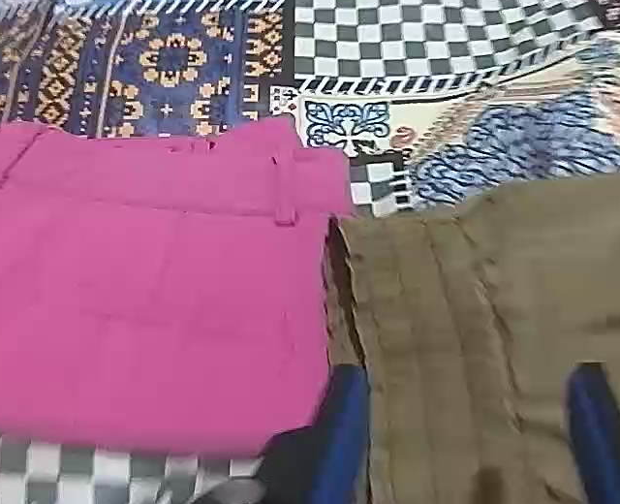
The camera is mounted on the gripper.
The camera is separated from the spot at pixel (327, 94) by 36 centimeters.
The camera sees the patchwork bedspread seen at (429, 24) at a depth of 38 centimeters.
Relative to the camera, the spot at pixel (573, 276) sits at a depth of 20 centimeters.
